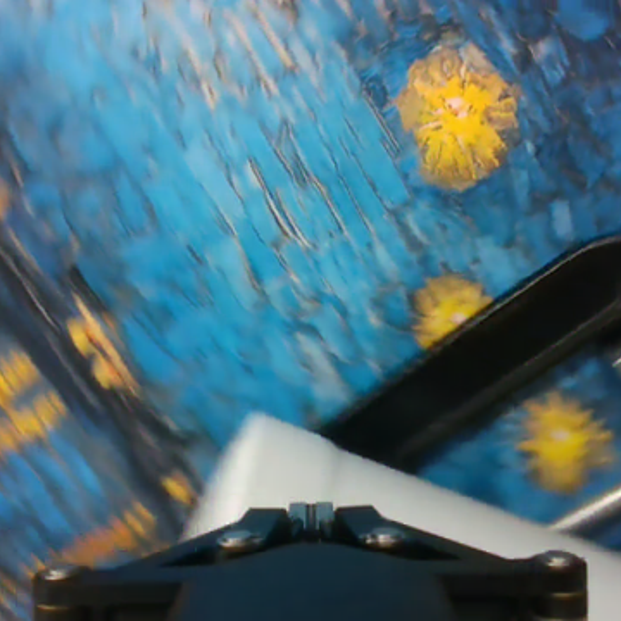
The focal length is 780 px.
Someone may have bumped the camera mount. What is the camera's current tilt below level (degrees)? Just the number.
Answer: 71
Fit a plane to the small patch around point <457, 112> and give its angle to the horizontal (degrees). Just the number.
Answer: 0
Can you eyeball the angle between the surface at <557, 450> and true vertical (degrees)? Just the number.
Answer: 89
